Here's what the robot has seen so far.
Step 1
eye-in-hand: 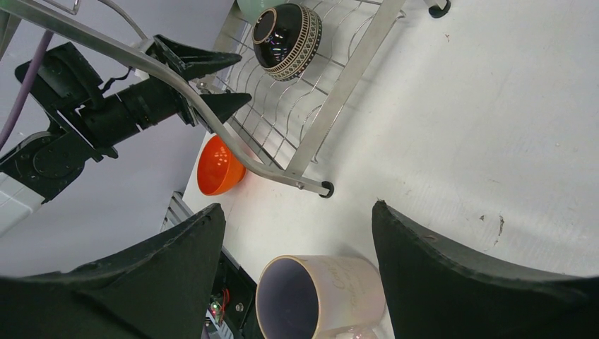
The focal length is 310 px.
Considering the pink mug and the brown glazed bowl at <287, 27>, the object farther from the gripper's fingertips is the brown glazed bowl.
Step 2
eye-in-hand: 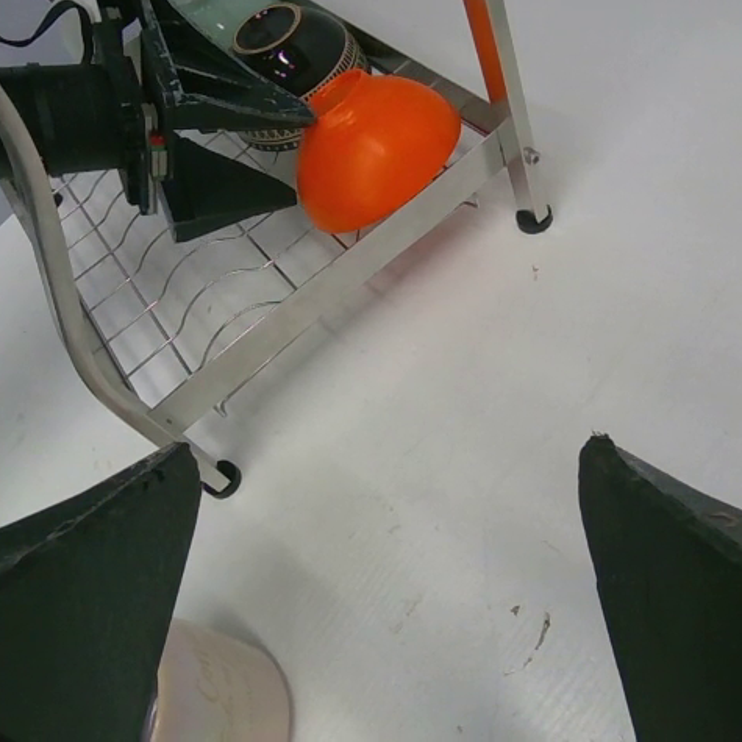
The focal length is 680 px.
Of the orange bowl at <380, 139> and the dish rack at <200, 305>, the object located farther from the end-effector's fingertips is the dish rack.
